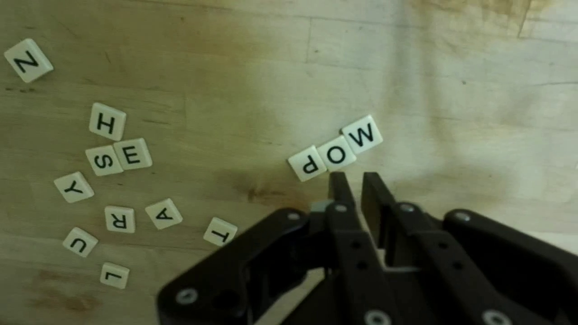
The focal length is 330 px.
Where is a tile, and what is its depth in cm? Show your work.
Location: (163, 213)
Endpoints: (158, 201), (168, 226)
Apparent size = sqrt((168 - 158)^2 + (226 - 201)^2) = 27 px
Real size ≈ 1.9 cm
Distance from the camera = focal length * real size / apparent size = 330 * 1.9 / 27 = 23.2 cm
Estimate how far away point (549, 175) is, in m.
0.204
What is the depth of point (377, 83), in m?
0.186
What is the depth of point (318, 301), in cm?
8.5
